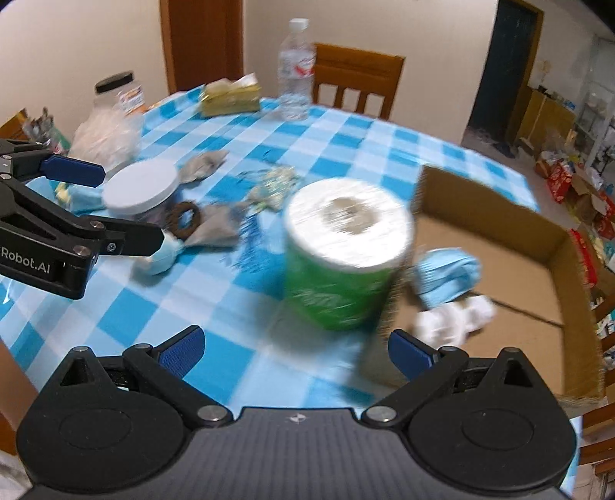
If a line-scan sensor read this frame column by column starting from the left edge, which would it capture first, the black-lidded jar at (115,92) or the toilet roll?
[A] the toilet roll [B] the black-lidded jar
B
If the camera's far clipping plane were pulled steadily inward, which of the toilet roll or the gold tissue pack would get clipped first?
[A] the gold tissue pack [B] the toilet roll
A
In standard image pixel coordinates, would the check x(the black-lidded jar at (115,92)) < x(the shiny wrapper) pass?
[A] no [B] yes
B
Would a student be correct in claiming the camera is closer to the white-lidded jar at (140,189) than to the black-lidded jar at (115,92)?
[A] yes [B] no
A
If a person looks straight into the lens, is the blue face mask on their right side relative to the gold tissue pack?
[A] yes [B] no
B
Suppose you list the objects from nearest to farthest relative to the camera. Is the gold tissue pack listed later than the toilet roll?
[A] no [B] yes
B
